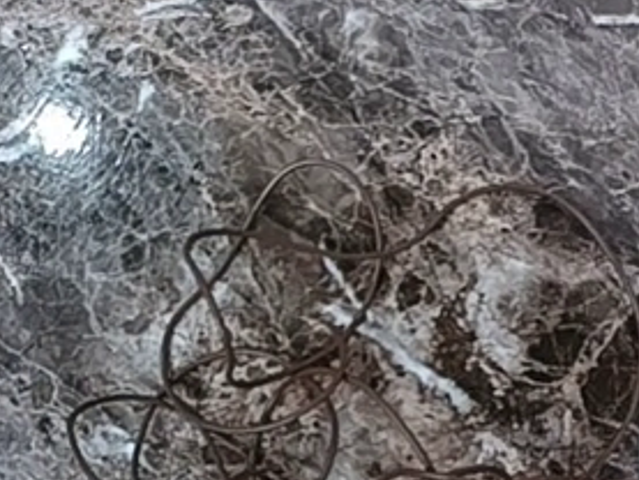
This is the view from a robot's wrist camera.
What's the distance from my viewpoint to pixel (x=388, y=171)?
0.218 metres.

What's the distance from my viewpoint to pixel (x=568, y=68)?
0.220 metres.

What's the distance from my viewpoint to pixel (x=637, y=61)?
0.219 metres.

What's the distance from my viewpoint to pixel (x=469, y=236)?
0.213 metres.

What's the distance from my viewpoint to pixel (x=570, y=423)?
0.201 metres.

What's the distance from my viewpoint to pixel (x=222, y=105)?
0.226 metres.

